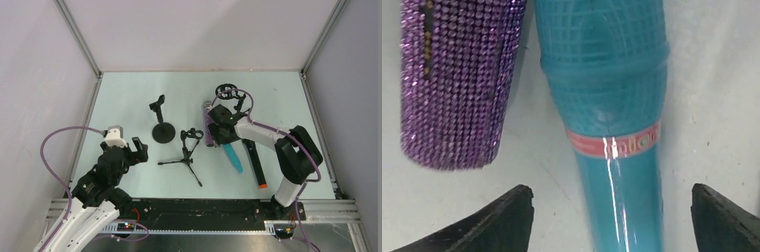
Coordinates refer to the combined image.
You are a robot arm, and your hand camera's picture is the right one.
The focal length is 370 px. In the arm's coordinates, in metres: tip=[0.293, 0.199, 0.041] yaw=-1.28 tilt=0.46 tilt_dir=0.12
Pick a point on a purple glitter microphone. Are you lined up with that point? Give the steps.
Purple glitter microphone: pixel (460, 45)
Spot straight below the gripper: (611, 192)
Gap right in the image ≈ -0.048 m
Gap up in the image ≈ 0.059 m
Image right, in the arm's axes = (cos(yaw), sin(yaw)) = (cos(-1.28), sin(-1.28)) = (0.287, -0.958)
Image up, in the arm's axes = (-sin(yaw), cos(yaw)) = (0.958, 0.287)
Move = gap right × image right + gap up × image up = -0.048 × (0.287, -0.958) + 0.059 × (0.958, 0.287) = (0.043, 0.063) m
New position = tip + move = (0.293, 0.199) + (0.043, 0.063) = (0.336, 0.262) m
Distance to move = √(0.043² + 0.063²) = 0.076 m
Lined up (within 0.02 m)? 0.076 ≥ 0.02, so no
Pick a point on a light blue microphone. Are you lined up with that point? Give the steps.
Light blue microphone: pixel (619, 114)
Spot straight below the gripper: (611, 192)
Gap right in the image ≈ 0.001 m
Gap up in the image ≈ 0.036 m
Image right, in the arm's axes = (cos(yaw), sin(yaw)) = (cos(-1.28), sin(-1.28)) = (0.287, -0.958)
Image up, in the arm's axes = (-sin(yaw), cos(yaw)) = (0.958, 0.287)
Move = gap right × image right + gap up × image up = 0.001 × (0.287, -0.958) + 0.036 × (0.958, 0.287) = (0.035, 0.009) m
New position = tip + move = (0.293, 0.199) + (0.035, 0.009) = (0.328, 0.208) m
Distance to move = √(0.035² + 0.009²) = 0.036 m
Lined up (within 0.02 m)? 0.036 ≥ 0.02, so no
